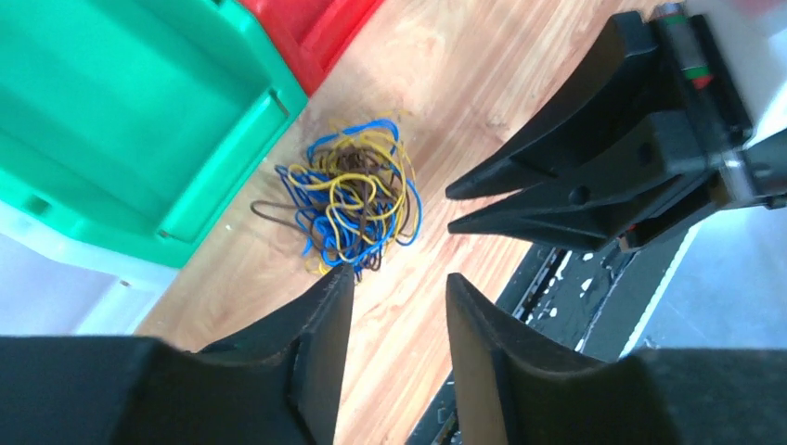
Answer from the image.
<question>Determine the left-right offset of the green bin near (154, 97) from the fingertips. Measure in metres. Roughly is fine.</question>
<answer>left: 0.15 m</answer>
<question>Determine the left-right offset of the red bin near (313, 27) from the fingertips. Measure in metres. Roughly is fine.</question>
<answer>left: 0.05 m</answer>
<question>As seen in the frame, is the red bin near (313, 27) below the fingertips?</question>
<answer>no</answer>
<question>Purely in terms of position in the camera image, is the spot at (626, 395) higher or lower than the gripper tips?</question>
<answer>lower</answer>
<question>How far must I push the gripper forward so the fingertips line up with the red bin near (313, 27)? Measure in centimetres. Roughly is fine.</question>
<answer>14 cm</answer>
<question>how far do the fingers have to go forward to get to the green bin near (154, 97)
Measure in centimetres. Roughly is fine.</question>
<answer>12 cm</answer>
